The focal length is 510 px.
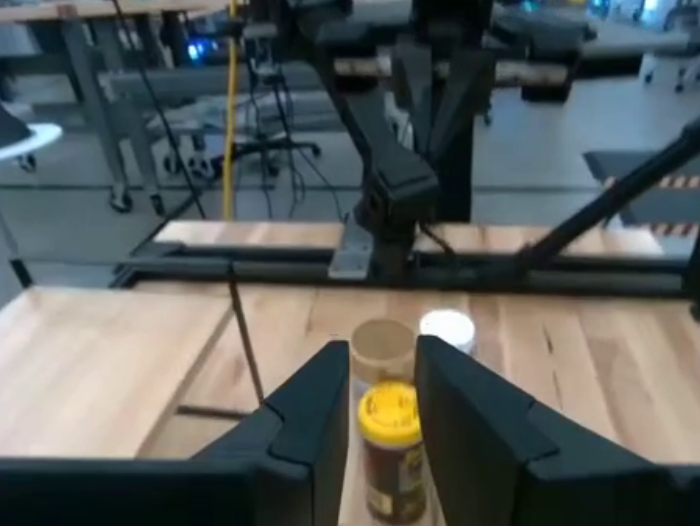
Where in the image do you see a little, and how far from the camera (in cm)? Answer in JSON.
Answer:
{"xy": [382, 356], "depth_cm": 39.0}

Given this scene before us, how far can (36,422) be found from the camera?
0.998 feet

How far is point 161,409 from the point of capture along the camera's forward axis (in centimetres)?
30.7

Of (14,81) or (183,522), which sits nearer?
(183,522)

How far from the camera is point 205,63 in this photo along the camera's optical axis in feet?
7.93

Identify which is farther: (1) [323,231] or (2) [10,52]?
(2) [10,52]

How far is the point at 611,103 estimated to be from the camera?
3.66 metres

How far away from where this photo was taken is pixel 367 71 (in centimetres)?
39.9

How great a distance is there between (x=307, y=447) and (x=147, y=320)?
36.1 centimetres

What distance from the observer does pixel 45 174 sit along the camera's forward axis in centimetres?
324.8

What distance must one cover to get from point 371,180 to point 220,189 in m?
2.44

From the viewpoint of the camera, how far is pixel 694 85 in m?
3.92

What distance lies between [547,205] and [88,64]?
226.6cm

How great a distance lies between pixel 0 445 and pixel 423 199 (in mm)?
452

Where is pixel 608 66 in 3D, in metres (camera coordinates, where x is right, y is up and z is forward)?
(0.478, 0.363, 0.939)

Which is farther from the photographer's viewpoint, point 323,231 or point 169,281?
point 323,231

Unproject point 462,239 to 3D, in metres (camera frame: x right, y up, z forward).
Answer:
(0.165, 0.034, 0.750)

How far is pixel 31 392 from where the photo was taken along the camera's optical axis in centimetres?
32.8
